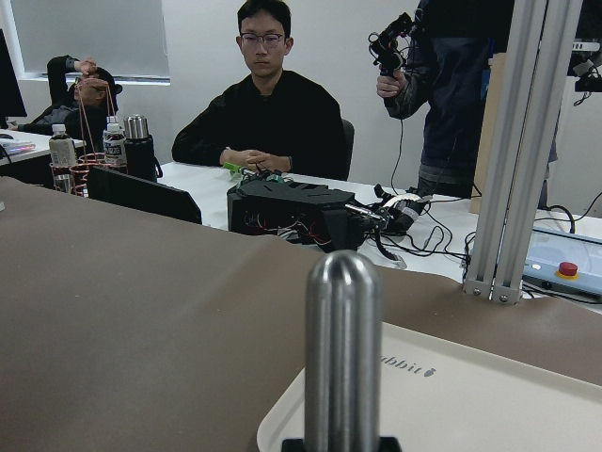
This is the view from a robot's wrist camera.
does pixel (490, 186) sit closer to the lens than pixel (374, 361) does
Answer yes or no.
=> No
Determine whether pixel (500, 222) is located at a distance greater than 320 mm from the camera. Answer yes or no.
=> Yes
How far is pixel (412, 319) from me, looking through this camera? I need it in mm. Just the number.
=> 533
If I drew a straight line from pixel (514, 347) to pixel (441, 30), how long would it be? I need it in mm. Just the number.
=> 836
